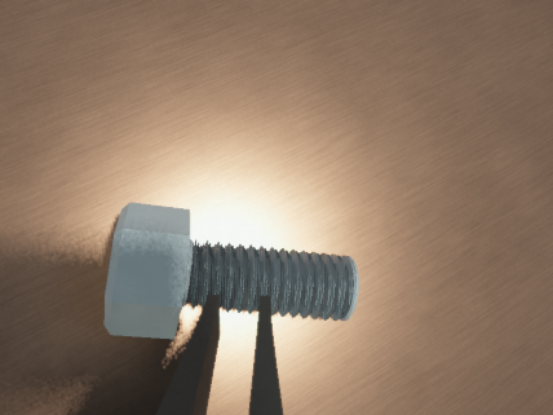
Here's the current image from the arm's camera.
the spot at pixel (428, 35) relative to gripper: Right: 0.063 meters, up: 0.046 meters, forward: 0.109 meters
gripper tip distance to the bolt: 0.023 meters
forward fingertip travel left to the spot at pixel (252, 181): 0.060 meters
